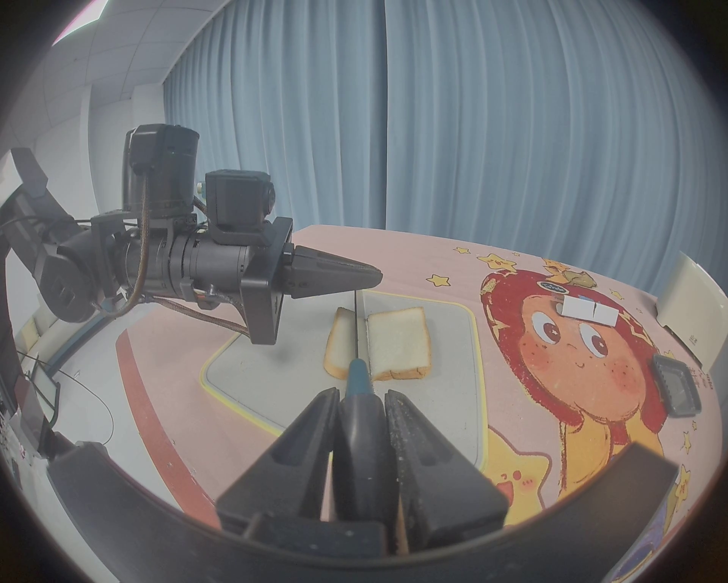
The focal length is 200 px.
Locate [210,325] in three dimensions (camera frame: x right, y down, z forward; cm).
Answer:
(-19.6, 4.3, 21.0)

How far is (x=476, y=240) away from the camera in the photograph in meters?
0.800

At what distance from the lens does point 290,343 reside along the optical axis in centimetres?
18.7

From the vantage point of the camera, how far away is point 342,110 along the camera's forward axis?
73.1 centimetres

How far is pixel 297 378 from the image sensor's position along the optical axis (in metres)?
0.153

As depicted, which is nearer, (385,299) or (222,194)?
(222,194)

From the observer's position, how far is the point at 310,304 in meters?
0.240

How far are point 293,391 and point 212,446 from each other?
0.079m

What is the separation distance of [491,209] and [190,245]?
93.9 centimetres

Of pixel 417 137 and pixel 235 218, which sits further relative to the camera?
pixel 417 137

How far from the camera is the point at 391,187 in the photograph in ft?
2.705

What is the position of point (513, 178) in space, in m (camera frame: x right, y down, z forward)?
(0.592, -0.451, 0.598)

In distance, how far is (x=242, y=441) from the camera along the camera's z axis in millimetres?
106

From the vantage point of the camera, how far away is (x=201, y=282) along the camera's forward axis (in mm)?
102

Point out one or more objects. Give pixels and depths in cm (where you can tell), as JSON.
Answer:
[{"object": "bread", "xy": [399, 341], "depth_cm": 17.3}, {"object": "knife", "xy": [360, 334]}]

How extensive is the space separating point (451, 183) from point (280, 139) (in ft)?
3.360

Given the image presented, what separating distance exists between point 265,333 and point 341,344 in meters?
0.079

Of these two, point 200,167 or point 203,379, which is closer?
point 203,379
